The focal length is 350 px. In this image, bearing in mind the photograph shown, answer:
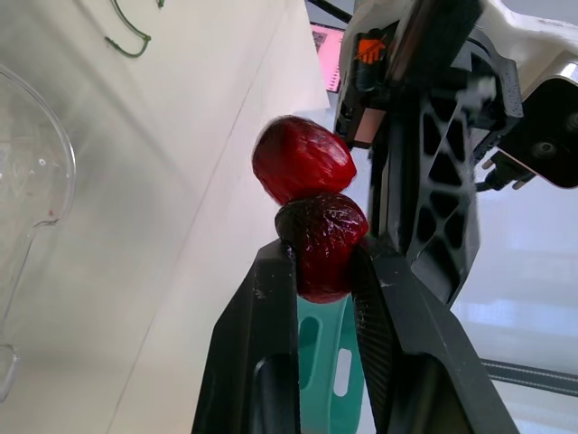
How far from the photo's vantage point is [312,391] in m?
0.366

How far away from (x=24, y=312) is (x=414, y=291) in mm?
230

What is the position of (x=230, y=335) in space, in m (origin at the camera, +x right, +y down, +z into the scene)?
(-0.010, 0.021, 0.063)

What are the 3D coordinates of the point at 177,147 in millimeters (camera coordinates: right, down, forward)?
(-103, -64, 327)

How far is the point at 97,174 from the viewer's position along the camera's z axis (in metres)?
0.249

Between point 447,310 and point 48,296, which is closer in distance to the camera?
point 447,310

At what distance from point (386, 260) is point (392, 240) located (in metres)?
0.020

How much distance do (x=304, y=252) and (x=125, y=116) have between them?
238 mm

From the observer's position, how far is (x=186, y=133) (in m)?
0.339

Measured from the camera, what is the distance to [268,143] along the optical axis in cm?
10.2

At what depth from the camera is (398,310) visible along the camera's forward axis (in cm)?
6.4

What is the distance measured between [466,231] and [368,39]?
0.072m

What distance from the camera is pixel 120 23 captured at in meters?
0.259

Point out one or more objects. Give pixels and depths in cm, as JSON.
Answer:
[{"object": "dark cherry", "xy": [322, 227], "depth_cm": 8.9}, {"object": "brighter cherry", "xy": [302, 160], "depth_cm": 9.4}]

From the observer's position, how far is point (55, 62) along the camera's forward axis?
217 mm

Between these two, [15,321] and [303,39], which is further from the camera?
[303,39]

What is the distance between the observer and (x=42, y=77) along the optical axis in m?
0.210

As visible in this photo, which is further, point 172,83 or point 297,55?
point 297,55
